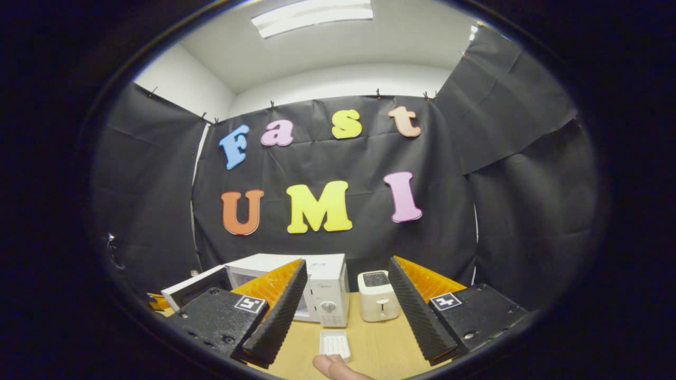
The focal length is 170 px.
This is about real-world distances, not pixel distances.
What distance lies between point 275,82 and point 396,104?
149.8 centimetres

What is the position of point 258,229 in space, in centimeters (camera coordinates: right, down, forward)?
(-47.5, 23.8, 88.8)

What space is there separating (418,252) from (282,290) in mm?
909

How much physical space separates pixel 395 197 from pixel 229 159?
108.0 centimetres

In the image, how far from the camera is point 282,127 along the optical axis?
3.394ft

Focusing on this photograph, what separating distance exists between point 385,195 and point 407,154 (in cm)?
32.8

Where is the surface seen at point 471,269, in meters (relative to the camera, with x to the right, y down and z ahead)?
(0.828, 0.545, 0.723)

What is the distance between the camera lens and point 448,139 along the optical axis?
36.91 inches

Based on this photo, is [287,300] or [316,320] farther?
[316,320]

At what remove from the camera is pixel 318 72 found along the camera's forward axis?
4.895 feet

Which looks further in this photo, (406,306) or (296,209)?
(296,209)

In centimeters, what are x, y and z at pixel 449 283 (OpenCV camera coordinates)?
(7.6, 7.1, 8.5)

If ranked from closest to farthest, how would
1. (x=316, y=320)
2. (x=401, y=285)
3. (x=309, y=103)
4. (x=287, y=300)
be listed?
(x=287, y=300) < (x=401, y=285) < (x=316, y=320) < (x=309, y=103)

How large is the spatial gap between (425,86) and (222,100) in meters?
2.392

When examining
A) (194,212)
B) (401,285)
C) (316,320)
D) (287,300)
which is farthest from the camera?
(194,212)

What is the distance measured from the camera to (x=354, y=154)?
98.7 cm

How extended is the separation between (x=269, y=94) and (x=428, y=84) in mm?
1790

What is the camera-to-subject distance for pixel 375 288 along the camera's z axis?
0.449 meters

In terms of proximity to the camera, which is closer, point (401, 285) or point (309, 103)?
point (401, 285)

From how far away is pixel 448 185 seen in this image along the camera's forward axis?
34.39 inches

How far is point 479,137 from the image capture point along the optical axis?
656mm

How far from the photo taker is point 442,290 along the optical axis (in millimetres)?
80

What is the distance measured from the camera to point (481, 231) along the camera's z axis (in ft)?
2.312
